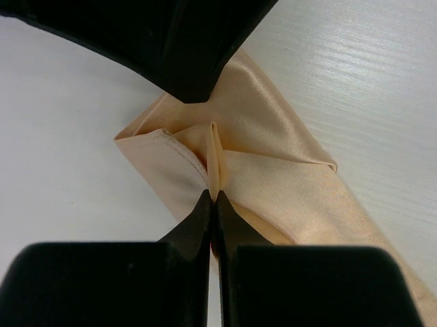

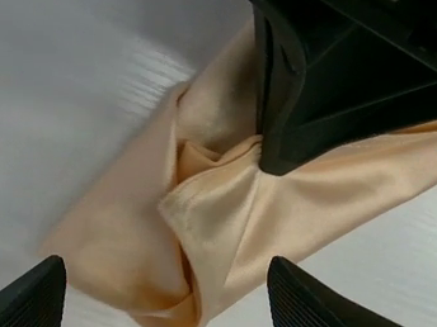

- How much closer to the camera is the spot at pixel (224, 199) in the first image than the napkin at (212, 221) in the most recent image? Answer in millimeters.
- 51 mm.
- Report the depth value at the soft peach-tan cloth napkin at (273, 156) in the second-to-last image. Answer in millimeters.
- 145 mm.
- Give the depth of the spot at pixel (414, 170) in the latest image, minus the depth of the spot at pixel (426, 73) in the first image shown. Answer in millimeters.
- 101 mm.
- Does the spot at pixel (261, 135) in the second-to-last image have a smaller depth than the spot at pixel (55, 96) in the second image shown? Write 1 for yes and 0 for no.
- 1
